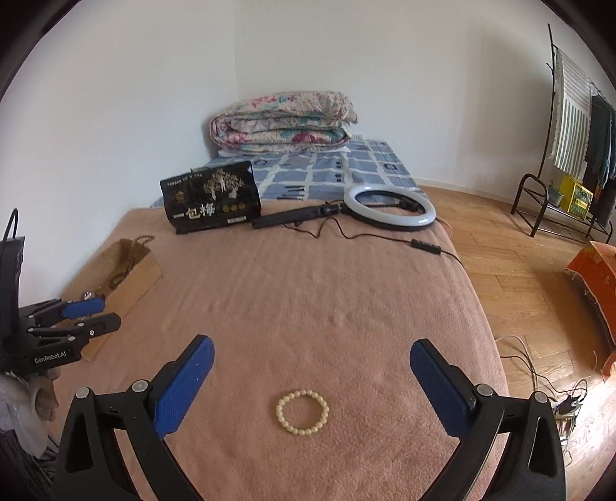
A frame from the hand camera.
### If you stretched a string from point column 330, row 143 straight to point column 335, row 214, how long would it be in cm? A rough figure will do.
About 69 centimetres

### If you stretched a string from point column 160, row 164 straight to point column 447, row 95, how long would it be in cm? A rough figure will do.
About 173 centimetres

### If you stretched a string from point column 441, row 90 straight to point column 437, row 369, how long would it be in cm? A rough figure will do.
About 177 centimetres

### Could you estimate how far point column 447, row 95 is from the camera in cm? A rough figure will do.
About 107 centimetres

